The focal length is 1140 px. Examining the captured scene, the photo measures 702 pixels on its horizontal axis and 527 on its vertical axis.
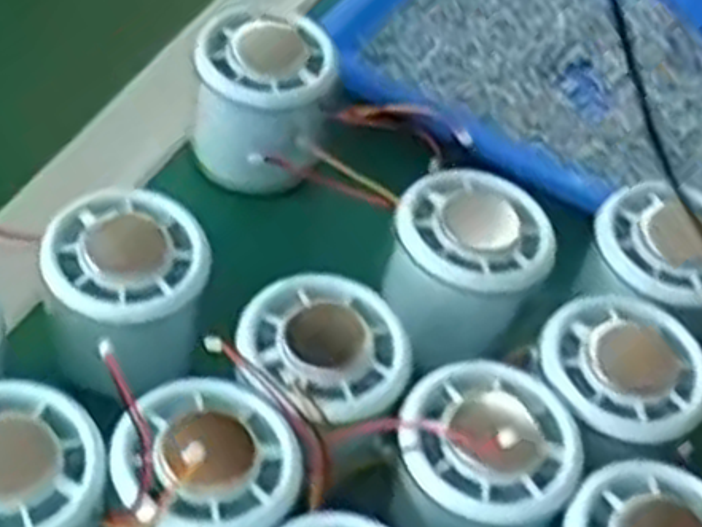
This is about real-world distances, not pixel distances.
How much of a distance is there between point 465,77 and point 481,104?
0.058 feet

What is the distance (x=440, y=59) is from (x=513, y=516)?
26.3 centimetres

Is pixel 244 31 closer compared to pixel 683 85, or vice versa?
pixel 244 31

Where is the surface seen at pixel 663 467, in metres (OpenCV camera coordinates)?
(0.098, 0.064, 0.367)

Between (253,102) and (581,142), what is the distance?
0.165m

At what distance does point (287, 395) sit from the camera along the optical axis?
35.9cm

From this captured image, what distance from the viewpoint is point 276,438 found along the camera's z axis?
0.352 meters

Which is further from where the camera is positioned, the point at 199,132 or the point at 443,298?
the point at 199,132

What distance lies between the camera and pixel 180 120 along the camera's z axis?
48.9 centimetres

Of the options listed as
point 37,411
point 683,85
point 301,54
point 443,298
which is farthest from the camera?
point 683,85

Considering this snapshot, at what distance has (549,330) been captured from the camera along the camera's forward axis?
0.394 m

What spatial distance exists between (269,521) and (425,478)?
0.052 m

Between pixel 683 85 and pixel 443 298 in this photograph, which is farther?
pixel 683 85

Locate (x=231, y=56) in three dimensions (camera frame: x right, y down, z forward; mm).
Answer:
(-48, -82, 458)

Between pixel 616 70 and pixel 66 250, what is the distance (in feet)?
0.995

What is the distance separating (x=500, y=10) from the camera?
582 mm

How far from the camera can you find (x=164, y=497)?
1.076 feet

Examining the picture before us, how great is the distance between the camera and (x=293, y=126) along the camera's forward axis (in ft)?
1.514

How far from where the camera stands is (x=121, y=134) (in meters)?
0.491

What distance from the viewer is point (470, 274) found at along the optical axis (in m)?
0.406

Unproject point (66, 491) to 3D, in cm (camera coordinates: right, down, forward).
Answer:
(-8.4, 6.7, 33.0)

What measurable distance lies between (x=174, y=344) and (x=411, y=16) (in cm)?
22.2

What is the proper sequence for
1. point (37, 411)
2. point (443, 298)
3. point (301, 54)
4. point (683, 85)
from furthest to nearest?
point (683, 85), point (301, 54), point (443, 298), point (37, 411)
